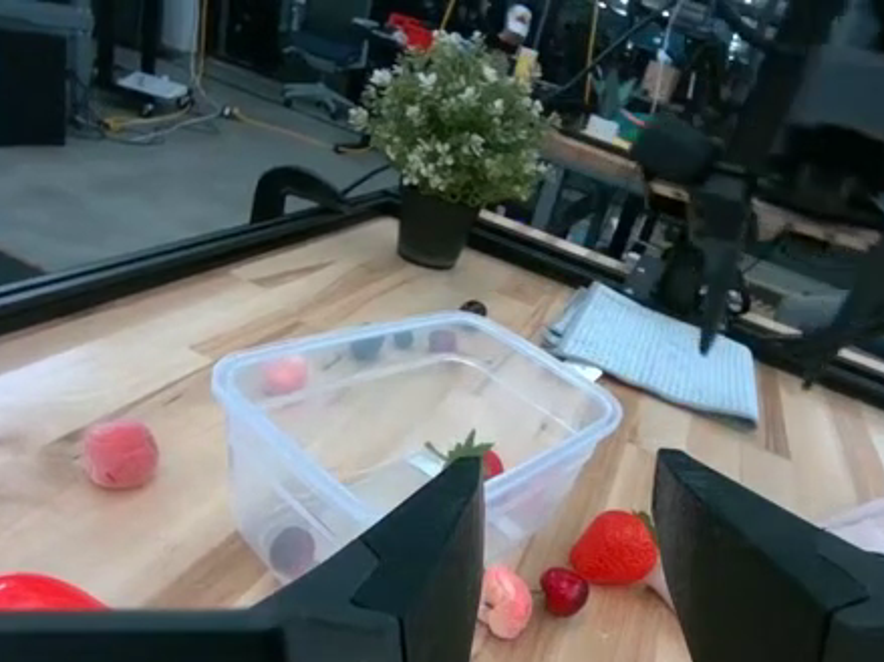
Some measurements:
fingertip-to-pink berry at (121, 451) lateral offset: 184mm to the left.
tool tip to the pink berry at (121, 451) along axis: 165mm.
